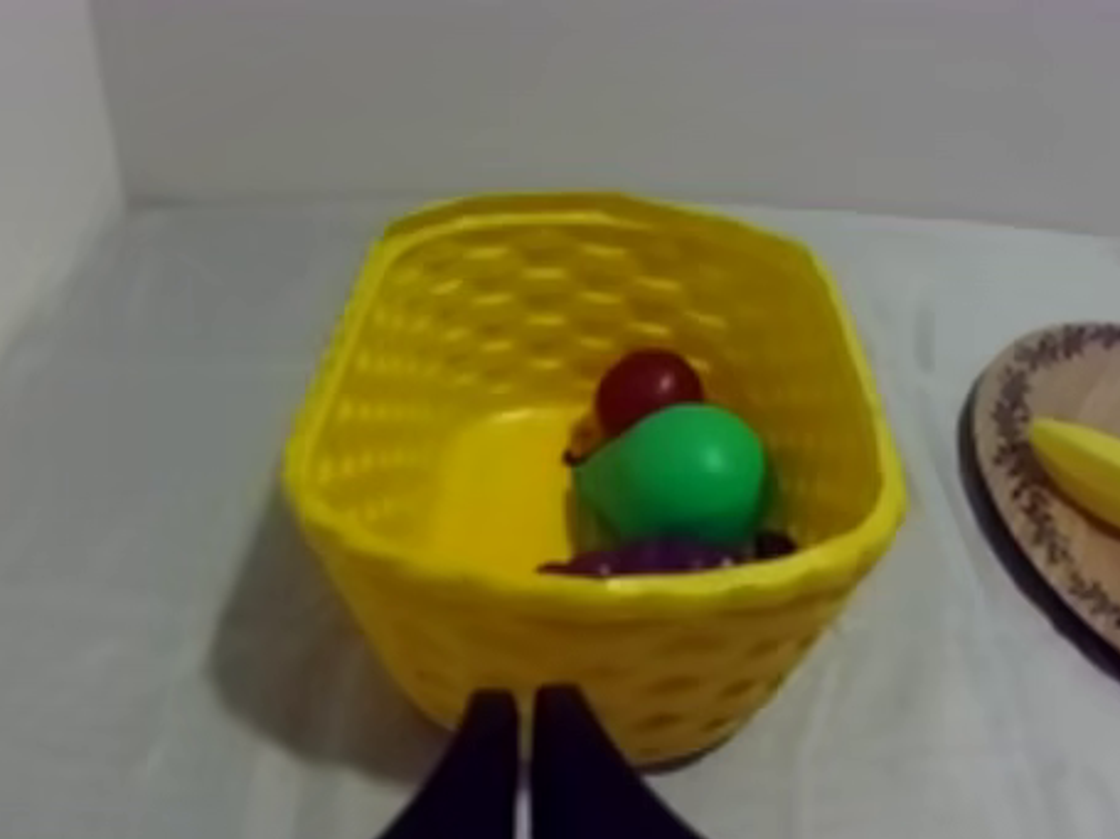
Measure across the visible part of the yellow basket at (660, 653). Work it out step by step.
Physical size ~ 18.2 cm
Edges: (296, 416), (898, 528)
Size in the image = sqrt((898 - 296)**2 + (528 - 416)**2) = 612 px
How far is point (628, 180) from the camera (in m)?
0.63
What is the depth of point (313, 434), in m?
0.28
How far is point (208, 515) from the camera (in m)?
0.41
